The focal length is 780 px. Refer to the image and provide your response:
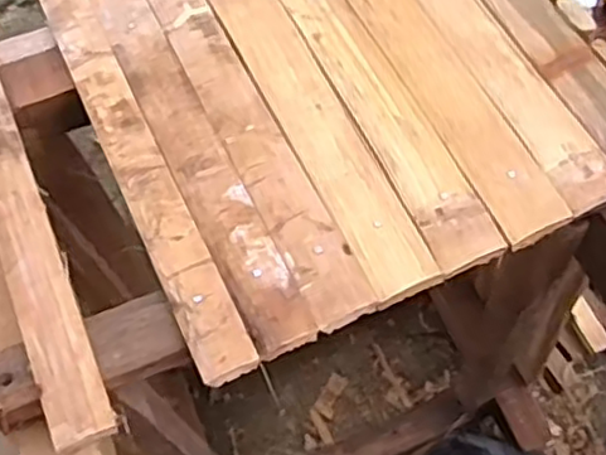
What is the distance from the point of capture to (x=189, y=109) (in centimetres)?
43.9

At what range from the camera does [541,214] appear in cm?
39.1

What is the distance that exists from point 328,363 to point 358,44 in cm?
51.0

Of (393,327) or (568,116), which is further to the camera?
(393,327)

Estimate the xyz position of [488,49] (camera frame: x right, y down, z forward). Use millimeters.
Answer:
(107, -102, 442)

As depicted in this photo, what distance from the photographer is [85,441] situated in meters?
0.356

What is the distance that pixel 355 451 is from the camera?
0.829 meters

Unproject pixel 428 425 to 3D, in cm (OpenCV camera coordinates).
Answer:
(13.4, 20.8, 82.9)

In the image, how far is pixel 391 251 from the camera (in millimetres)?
386

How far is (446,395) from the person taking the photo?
0.849 metres

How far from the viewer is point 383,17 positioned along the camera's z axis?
45.8 centimetres

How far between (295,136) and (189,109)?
0.063 m

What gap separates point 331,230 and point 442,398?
51.0 cm

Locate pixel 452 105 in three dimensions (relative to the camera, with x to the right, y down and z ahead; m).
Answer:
(0.083, -0.067, 0.426)

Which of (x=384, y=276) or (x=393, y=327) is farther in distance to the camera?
(x=393, y=327)

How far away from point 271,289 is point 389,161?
94 millimetres

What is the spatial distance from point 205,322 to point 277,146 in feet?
0.340

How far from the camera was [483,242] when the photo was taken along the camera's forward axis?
1.265 ft

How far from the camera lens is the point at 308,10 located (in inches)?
18.30

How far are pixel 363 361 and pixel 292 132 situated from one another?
0.510 metres
